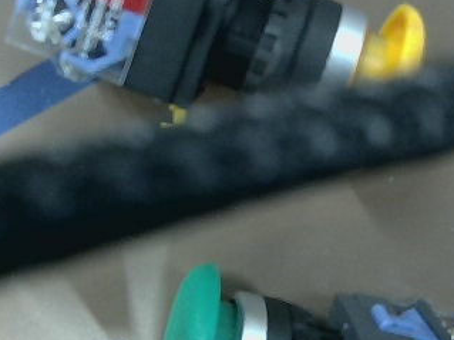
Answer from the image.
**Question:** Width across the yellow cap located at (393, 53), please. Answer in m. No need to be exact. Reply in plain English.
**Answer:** It's about 0.01 meters across.

